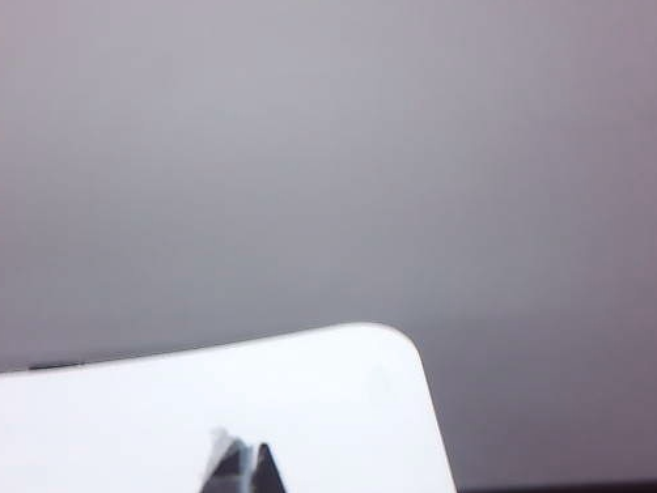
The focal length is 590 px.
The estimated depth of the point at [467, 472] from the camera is 1060 mm.
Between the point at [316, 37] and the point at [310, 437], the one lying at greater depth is the point at [316, 37].
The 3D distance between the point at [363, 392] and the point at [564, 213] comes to 494 mm.
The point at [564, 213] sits 818 mm from the camera.
